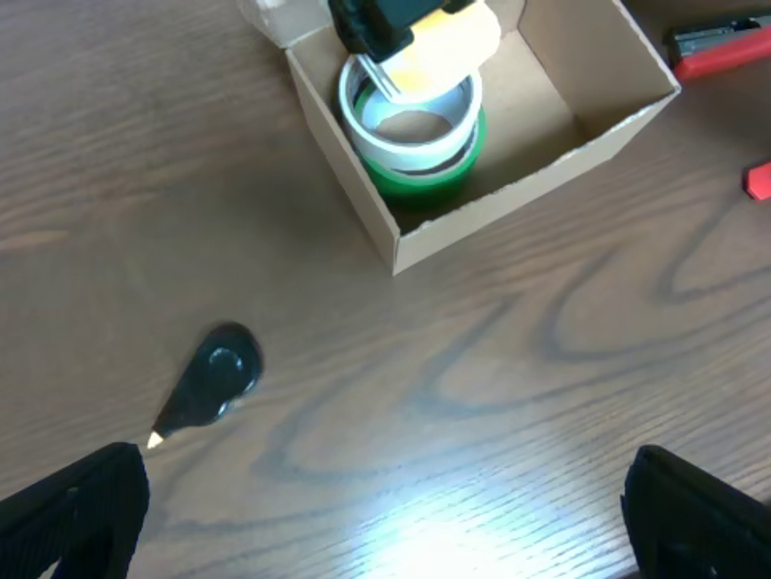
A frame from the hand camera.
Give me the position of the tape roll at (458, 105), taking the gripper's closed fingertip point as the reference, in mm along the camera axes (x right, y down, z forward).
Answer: [48, -147, 223]
